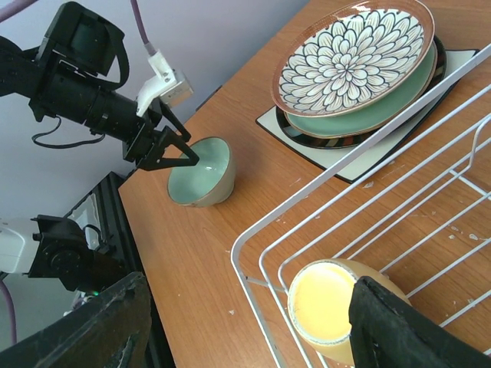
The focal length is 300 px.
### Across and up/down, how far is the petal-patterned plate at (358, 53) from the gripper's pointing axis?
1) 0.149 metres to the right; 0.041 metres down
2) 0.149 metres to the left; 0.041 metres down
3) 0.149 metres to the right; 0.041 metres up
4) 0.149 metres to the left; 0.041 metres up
3

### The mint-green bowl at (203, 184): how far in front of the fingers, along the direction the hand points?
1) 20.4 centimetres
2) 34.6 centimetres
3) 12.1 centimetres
2

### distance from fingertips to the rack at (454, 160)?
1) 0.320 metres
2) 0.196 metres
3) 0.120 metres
1

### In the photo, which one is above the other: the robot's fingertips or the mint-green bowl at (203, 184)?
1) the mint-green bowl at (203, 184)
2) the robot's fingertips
1

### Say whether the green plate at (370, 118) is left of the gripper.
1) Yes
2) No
2

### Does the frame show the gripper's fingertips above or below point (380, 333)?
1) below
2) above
2

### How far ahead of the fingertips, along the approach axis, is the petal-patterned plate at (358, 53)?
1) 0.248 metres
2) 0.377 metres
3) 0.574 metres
2

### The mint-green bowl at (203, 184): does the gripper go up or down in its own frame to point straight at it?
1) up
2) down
2

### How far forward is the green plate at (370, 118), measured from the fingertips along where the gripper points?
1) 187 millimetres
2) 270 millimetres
2

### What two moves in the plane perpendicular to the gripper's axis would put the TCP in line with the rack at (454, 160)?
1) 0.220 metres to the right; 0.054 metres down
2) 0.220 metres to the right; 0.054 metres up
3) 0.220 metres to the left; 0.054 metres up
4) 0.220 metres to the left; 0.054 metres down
1

